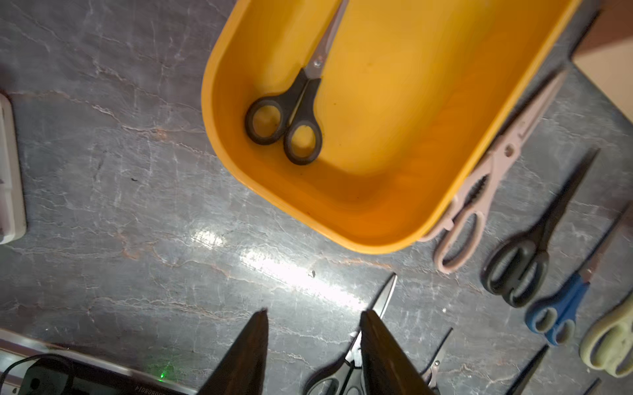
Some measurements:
> Tell me how far the end effector's fingertips are from the black scissors at (x=526, y=247).
A) 15 cm B) 25 cm
B) 25 cm
> Figure out the distance from the fingertips to the dark blue scissors at (x=550, y=317).
A) 20 cm B) 32 cm
B) 32 cm
